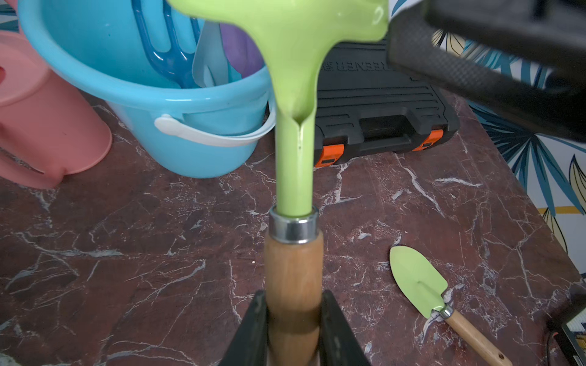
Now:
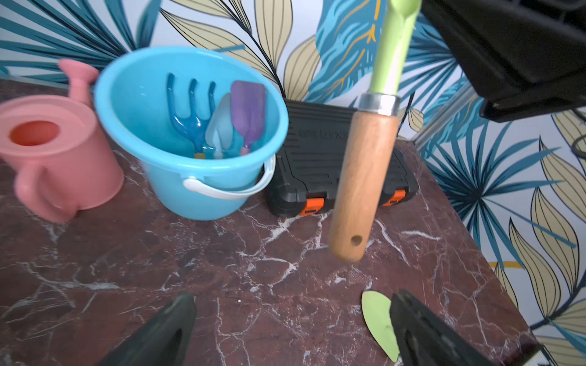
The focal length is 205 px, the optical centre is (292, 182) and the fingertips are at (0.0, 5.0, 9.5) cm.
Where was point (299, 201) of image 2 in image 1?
[315, 149]
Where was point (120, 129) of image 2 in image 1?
[64, 60]
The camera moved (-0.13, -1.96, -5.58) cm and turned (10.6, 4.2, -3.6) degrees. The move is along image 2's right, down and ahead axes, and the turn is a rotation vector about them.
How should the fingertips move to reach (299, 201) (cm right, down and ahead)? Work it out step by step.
In image 1: (315, 149)
Lens distortion: small, but non-square pixels can throw off triangulation
Depth: about 36.0 cm
Right of the camera: about 1.3 cm
Down from the camera: about 3.2 cm
Offset = (right, down, depth) - fingertips = (1.3, 3.2, 36.0) - (0.0, 5.0, 9.5) = (1.3, -1.8, 26.5) cm
Would the fingertips close on that exact spot? no
